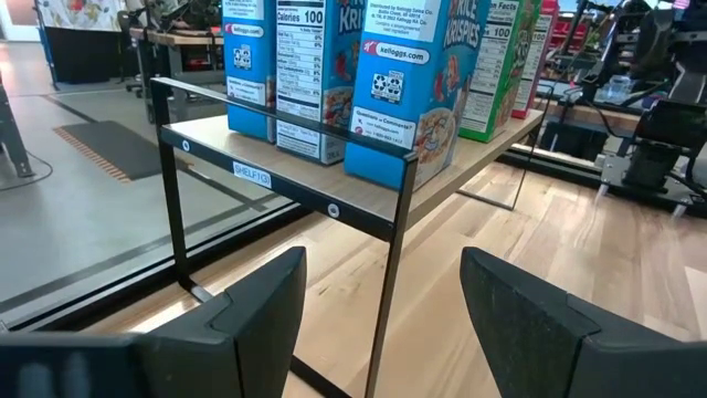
Along the approach direction, how far is the green box at (484, 110) past the fingertips?
A: 197mm
B: 43mm
C: 20mm
D: 92mm
A
Across and up/down, how far is the blue cereal box at (246, 33) from where the TCP is pointing?
A: left 74mm, up 77mm
B: left 74mm, down 77mm
C: right 74mm, down 77mm
D: right 74mm, up 77mm
A
quick check: the green box at (484, 110) left or right of the tool tip
A: right
B: left
A
how far do I still have to push forward to be even with the blue cereal box at (246, 33)
A: 284mm
B: 130mm
B
